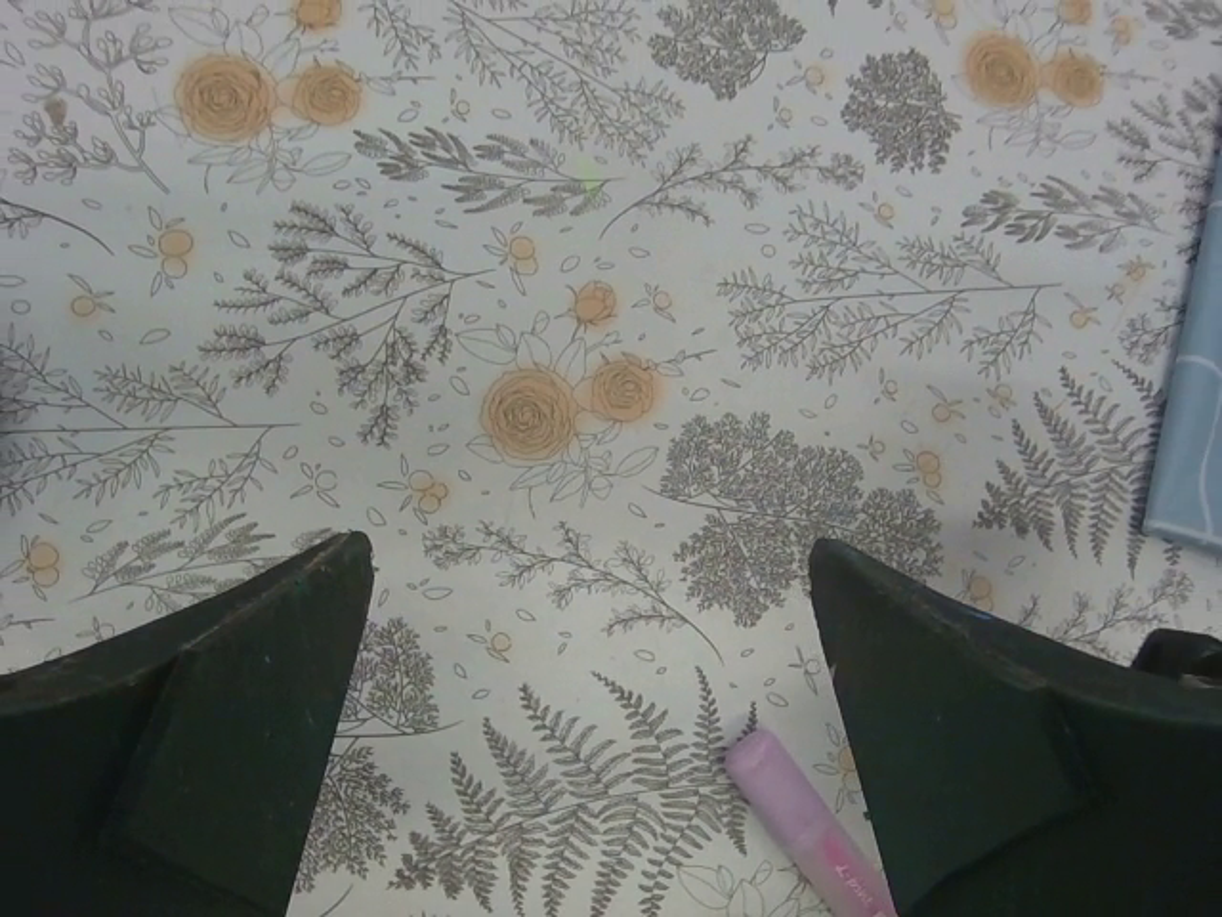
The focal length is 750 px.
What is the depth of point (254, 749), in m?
0.101
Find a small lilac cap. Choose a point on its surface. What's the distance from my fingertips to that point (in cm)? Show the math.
Where the fingertips would meet: at (589, 556), depth ≈ 14.9 cm
Small lilac cap: at (770, 778), depth ≈ 28.9 cm
Ahead = object depth − fingertip depth = 28.9 − 14.9 = 14.0 cm
Right of the fingertips ≈ 6.9 cm
Down from the fingertips ≈ 10.3 cm
Distance = √(ahead² + right² + down²) = √(14.0² + 6.9² + 10.3²) = 18.7 cm
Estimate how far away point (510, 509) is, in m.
0.306
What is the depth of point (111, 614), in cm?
28.0
